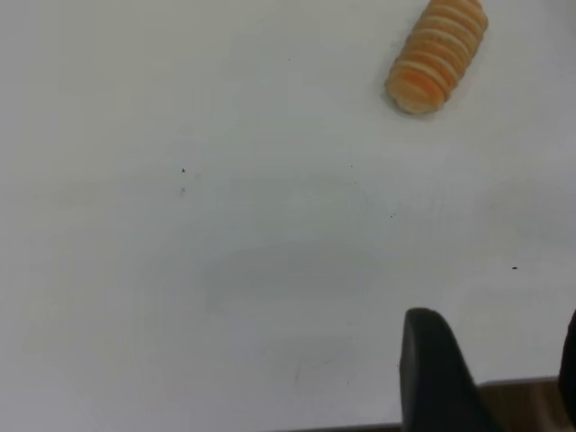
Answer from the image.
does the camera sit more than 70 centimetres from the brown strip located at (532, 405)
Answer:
No.
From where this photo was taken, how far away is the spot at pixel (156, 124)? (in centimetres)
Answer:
Approximately 53.3 centimetres.
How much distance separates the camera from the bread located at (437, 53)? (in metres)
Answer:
Approximately 0.507 metres.
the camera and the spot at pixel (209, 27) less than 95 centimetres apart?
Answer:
Yes.
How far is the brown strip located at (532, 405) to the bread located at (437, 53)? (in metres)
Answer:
Approximately 0.309 metres.
